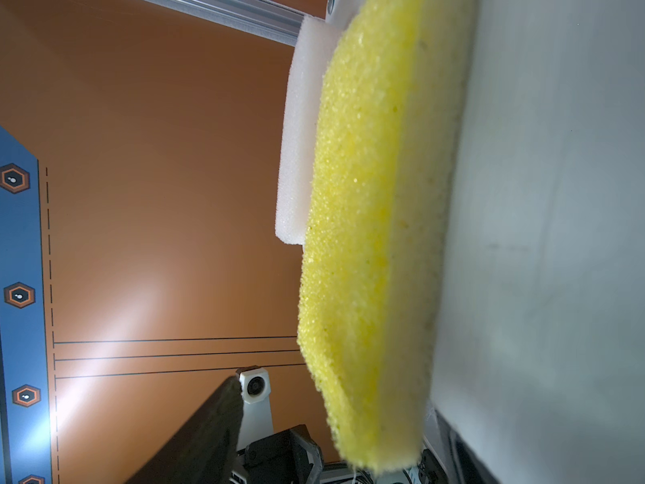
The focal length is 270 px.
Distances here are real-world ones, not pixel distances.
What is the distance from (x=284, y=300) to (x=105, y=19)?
0.58 metres

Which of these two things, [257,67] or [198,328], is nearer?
[257,67]

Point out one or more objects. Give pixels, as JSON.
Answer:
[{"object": "yellow sponge", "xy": [370, 251]}]

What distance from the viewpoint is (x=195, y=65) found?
1.673 ft

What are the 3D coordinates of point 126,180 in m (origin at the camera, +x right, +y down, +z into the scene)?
(-0.363, -0.108, 0.528)

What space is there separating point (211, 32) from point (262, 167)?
9.41 inches

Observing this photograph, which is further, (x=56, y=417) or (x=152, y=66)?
(x=56, y=417)

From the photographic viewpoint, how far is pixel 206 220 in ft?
1.89

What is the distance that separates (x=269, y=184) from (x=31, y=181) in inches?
15.80

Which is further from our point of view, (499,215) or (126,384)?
(126,384)

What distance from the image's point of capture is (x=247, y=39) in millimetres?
518

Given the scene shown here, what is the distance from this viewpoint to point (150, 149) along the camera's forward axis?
52.5 cm

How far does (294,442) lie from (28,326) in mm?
569

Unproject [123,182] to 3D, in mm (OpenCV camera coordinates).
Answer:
(-369, -105, 528)

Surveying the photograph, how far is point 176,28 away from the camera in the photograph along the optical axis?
491 mm

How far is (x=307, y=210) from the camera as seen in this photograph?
14.7 centimetres

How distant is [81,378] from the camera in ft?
1.94

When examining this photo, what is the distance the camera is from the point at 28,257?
52.1 centimetres
